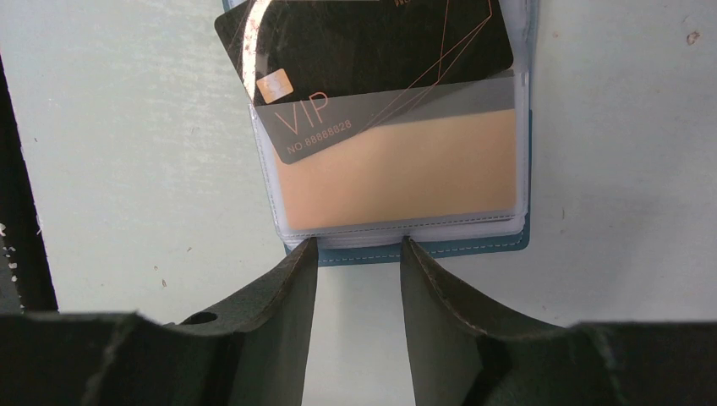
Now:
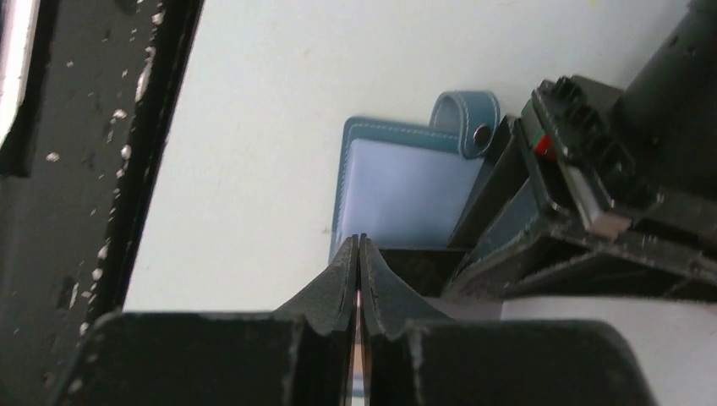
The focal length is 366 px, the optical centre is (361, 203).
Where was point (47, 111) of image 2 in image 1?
out of view
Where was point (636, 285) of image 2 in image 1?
moved
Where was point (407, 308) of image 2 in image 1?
on the gripper
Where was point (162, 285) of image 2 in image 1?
[62, 160]
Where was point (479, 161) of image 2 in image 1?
moved
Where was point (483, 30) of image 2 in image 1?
out of view
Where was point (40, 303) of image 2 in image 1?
out of view
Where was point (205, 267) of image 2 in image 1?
[100, 126]
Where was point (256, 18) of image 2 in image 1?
out of view
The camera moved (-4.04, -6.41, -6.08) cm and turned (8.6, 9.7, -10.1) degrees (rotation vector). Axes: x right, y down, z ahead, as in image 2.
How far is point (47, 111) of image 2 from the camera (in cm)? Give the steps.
In image 1: out of view, so can't triangulate
Depth by eye ≈ 16.5 cm
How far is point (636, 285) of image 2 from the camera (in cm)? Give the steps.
In image 1: it moved, so can't triangulate
Depth by eye ≈ 13.4 cm
